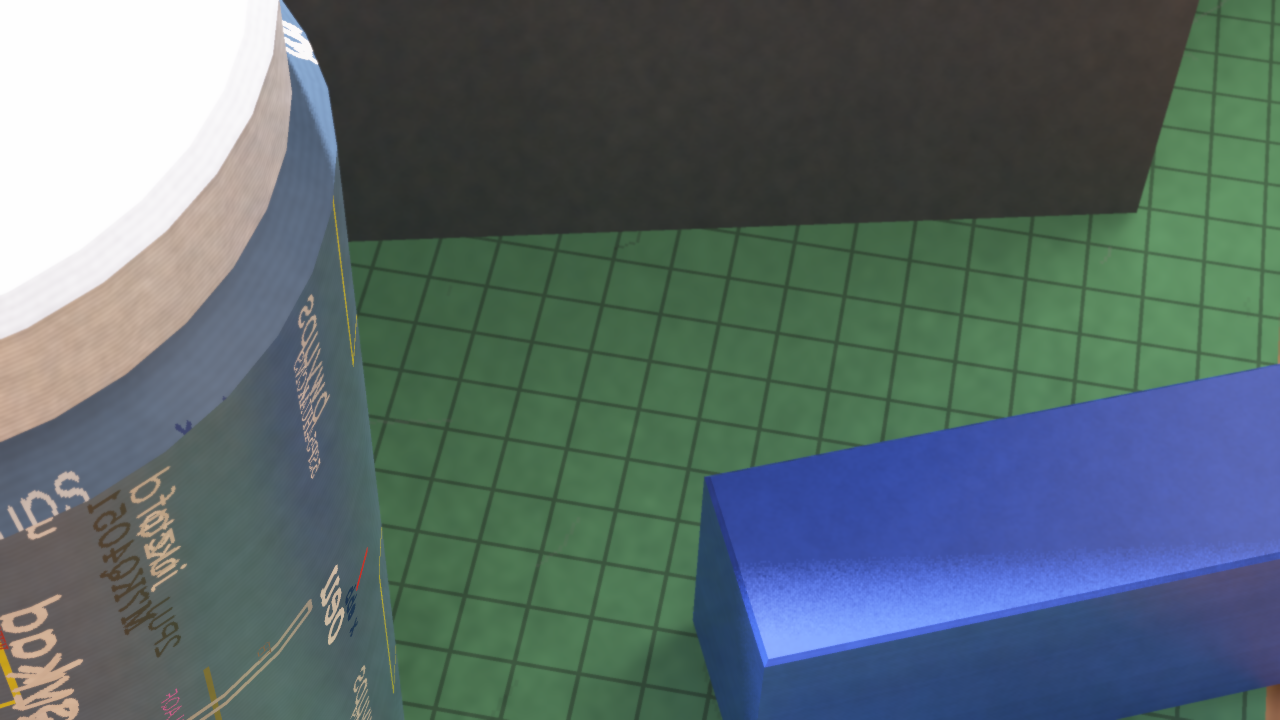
Query: Give the depth of point 351,176 relative to the camera. I need it in millimeters. No need to be exact. Answer in JSON.
Result: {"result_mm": 344}
Query: Based on this photo, what's the distance between point 419,626 and point 1233,506 in millimeters? No need to be exact. Answer in JSON.
Result: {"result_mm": 105}
Query: What depth would a depth sensor at the camera report for point 747,3 in millimeters? No need to be exact. Answer in JSON.
Result: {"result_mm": 321}
Query: Compute the depth of point 419,626 in camera coordinates. I need it in millimeters. No need to be exact. Answer in JSON.
Result: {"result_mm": 317}
Query: How far off is point 1233,506 from whoever took this picture in millimeters? No need to be exact. Answer in JSON.
Result: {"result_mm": 289}
Query: Could you tell me how far apart point 351,176 and point 955,232 really are in millimeters? No need to be exact. Answer in JSON.
Result: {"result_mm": 89}
